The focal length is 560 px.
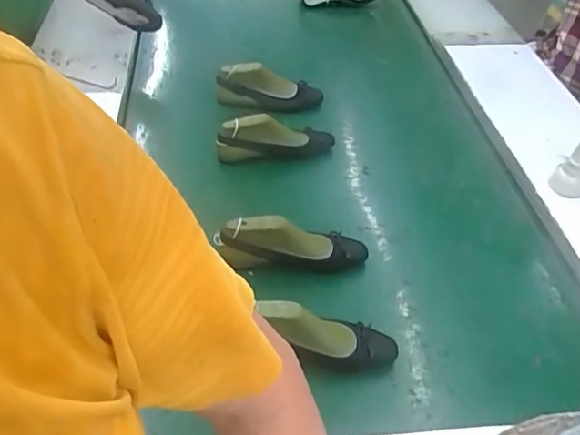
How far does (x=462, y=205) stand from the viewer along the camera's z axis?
1183 millimetres

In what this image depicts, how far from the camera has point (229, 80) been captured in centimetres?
138.0

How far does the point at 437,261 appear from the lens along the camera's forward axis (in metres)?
1.048

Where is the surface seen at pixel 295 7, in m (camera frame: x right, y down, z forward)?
(0.019, -0.721, 1.940)

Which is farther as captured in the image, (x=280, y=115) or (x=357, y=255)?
(x=280, y=115)

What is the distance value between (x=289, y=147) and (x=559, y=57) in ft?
3.474

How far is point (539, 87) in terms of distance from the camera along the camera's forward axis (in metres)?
1.413

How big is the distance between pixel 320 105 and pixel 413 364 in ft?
2.570

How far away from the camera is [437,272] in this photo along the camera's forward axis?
3.389 feet

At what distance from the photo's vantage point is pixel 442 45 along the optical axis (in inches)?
65.26

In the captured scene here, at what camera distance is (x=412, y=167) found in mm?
1295

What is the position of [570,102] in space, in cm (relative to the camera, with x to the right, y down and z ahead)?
(65.1, -26.7, 131.1)

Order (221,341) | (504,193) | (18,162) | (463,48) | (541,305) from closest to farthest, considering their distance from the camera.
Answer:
(18,162), (221,341), (541,305), (504,193), (463,48)

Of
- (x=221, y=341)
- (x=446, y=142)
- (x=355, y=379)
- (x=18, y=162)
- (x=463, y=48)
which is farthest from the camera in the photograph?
(x=463, y=48)

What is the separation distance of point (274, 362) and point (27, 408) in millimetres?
155

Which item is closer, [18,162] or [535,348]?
[18,162]

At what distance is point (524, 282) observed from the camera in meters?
1.039

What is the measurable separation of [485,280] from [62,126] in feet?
3.085

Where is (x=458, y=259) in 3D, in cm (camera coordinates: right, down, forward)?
(31.4, 7.9, 105.4)

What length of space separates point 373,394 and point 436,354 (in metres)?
0.130

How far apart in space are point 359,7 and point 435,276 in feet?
3.802

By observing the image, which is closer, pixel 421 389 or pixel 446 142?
pixel 421 389

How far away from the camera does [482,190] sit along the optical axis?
1193mm
